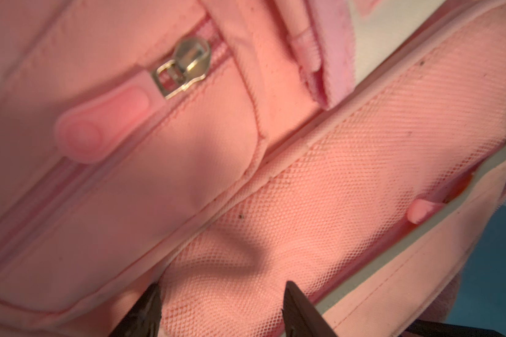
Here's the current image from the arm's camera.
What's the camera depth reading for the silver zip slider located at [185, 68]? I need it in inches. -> 2.4 inches
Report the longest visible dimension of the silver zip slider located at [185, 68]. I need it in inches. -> 0.8 inches
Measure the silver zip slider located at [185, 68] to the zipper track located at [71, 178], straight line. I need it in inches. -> 1.9 inches
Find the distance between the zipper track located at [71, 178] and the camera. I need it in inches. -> 2.6 inches
